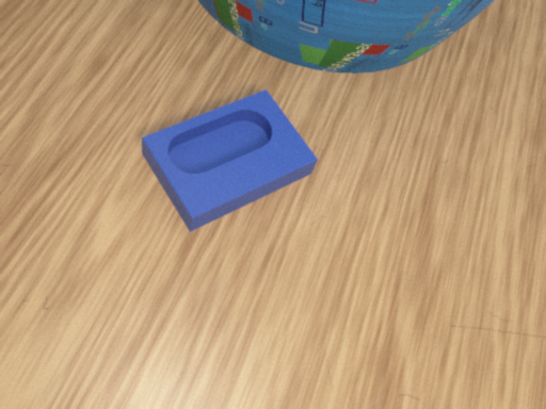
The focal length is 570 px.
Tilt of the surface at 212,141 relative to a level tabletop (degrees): 0
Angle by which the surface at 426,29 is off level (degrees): 76
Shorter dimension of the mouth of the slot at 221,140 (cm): 2.4
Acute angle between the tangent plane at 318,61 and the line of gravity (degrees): 21
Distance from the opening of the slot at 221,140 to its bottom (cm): 0.9
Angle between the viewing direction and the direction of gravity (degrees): 31
